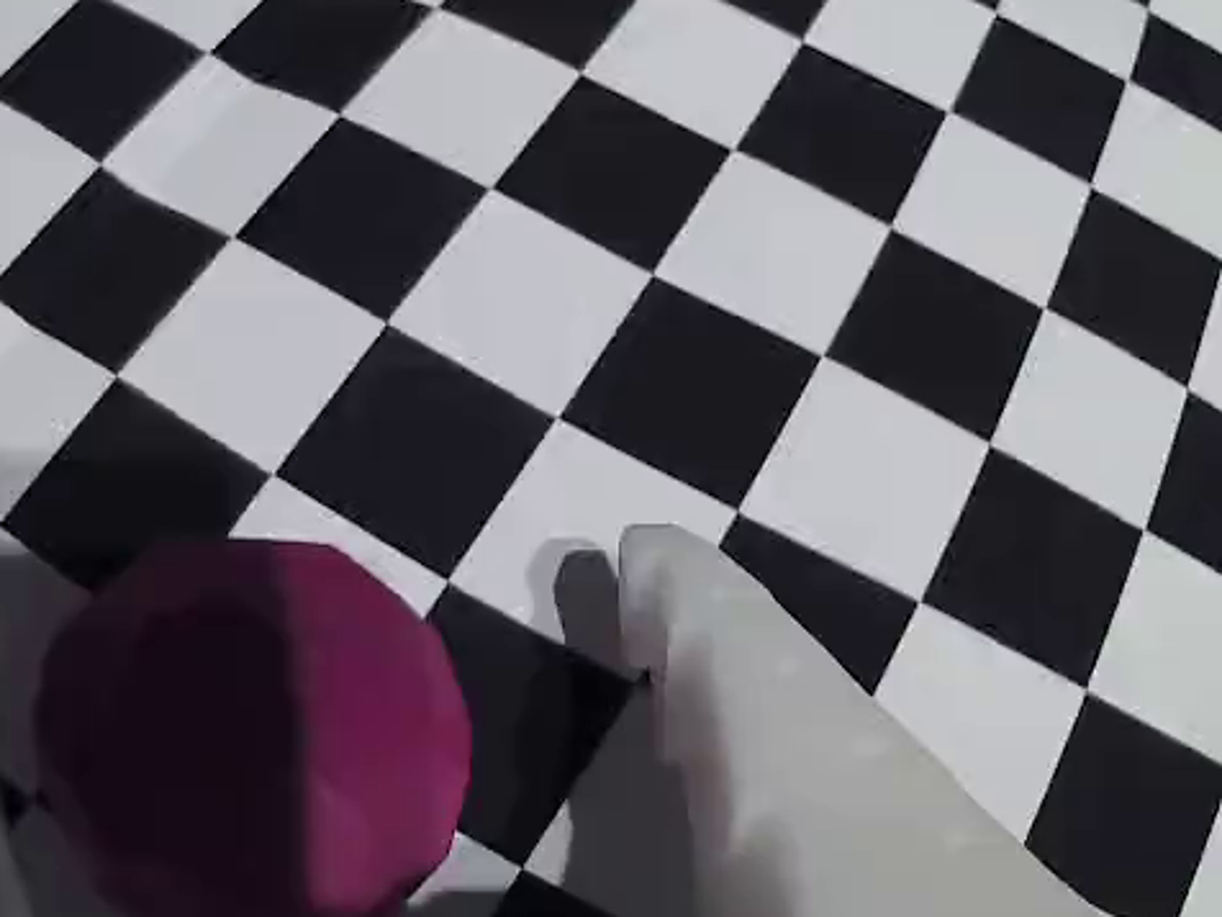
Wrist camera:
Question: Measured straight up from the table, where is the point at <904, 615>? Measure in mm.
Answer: 0

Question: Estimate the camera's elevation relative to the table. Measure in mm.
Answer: 123

